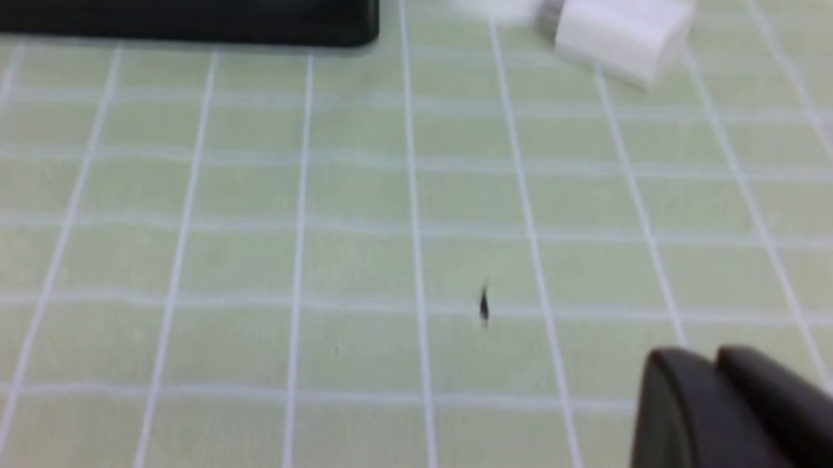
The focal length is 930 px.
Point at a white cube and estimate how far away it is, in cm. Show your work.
Pixel: (622, 22)
Edge pixels: (563, 3), (683, 48)
Size in the image = √((683 - 563)² + (48 - 3)²) = 128 px
True size ≈ 6.4 cm
Depth = focal length × true size / size in the image = 930 × 6.4 / 128 = 46.5 cm
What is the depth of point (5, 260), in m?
0.365
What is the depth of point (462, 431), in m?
0.317
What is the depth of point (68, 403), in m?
0.320
